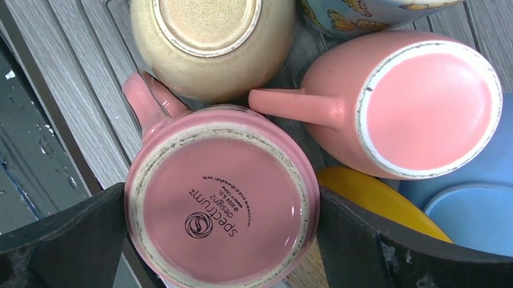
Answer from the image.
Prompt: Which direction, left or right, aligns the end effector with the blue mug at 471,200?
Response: Right

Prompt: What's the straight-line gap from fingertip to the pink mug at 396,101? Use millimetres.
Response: Approx. 87 mm

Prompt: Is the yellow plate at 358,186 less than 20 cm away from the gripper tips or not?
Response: Yes

